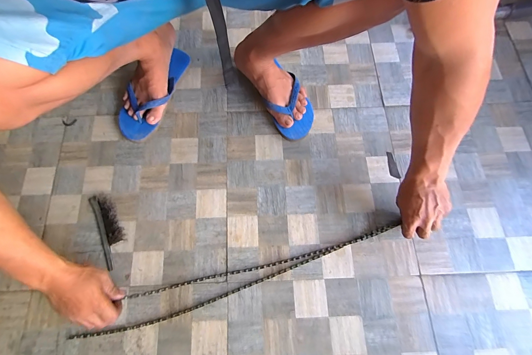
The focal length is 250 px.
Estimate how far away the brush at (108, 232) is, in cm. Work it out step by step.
Edges: (93, 195), (113, 269)
Real size across the view ≈ 16.6 cm
Size in the image = √((113 − 93)² + (269 − 195)²) = 77 px
Depth = focal length × real size ÷ size in the image = 250 × 16.6 ÷ 77 = 53.9 cm
